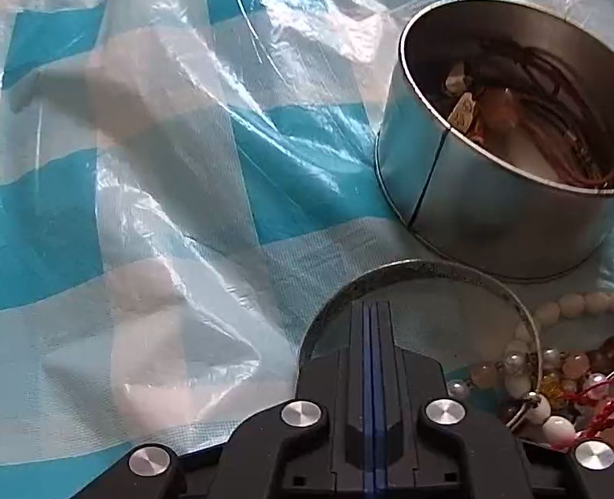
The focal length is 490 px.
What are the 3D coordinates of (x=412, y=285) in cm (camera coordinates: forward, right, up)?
(14.8, 3.2, -1.2)

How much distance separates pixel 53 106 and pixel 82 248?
0.07m

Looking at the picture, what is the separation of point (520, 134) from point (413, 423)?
130mm

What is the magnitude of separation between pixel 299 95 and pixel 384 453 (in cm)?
14.2

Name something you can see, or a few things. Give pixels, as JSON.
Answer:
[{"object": "thin silver bangle", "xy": [426, 273]}]

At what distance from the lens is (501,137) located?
0.17 metres

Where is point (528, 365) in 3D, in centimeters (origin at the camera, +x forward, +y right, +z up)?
(13.0, 6.4, -3.6)

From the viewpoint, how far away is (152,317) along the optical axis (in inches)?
5.45

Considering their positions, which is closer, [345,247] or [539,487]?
[539,487]

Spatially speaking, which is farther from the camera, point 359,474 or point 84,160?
point 84,160

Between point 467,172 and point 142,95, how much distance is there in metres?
0.12

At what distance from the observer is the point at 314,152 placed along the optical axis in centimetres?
16.8

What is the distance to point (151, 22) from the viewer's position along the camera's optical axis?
19.3 cm

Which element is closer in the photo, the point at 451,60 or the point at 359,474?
the point at 359,474

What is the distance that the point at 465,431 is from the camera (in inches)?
2.94

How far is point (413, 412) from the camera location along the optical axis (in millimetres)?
84

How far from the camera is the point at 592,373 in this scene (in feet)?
0.42

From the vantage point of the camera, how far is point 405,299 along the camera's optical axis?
147 mm
